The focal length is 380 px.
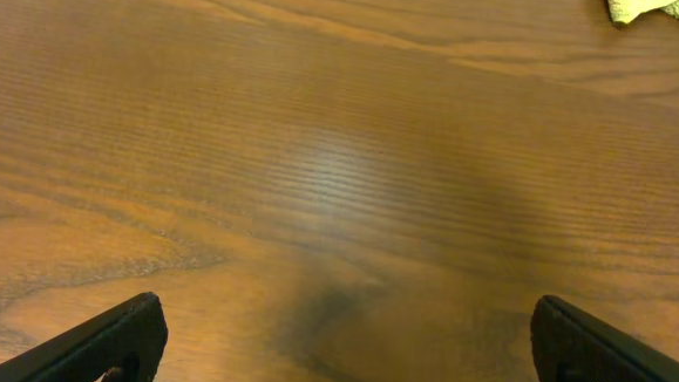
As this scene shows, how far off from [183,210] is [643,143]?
1.005ft

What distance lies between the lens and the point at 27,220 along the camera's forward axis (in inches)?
7.54

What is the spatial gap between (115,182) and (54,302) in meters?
0.065

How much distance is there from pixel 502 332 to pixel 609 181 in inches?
5.24

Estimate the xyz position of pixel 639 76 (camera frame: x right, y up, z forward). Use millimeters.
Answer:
(242, 92, 300)

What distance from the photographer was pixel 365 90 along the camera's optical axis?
25.9 centimetres

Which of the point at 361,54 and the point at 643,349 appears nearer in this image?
the point at 643,349

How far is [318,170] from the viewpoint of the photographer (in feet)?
0.735

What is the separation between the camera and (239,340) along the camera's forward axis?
0.175m

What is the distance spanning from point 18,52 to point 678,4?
533 mm

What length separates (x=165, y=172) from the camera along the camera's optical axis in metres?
0.213

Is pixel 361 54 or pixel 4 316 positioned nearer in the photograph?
pixel 4 316

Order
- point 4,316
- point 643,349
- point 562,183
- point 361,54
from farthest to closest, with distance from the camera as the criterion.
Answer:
point 361,54 > point 562,183 > point 4,316 > point 643,349

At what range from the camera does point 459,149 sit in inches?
9.55

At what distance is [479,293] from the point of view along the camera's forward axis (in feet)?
0.646

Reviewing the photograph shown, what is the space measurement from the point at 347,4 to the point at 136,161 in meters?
0.203

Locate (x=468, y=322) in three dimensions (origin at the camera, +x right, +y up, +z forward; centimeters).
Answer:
(6.4, -6.6, 18.9)

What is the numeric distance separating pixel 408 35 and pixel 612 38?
0.605 feet

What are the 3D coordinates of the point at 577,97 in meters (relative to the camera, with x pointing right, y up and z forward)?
(0.178, 0.070, 0.279)

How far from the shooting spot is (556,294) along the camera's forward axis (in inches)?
7.92

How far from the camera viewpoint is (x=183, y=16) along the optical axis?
27.7cm

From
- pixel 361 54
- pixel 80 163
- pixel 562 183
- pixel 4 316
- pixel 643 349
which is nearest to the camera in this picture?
pixel 643 349

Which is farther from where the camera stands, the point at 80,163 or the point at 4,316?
the point at 80,163
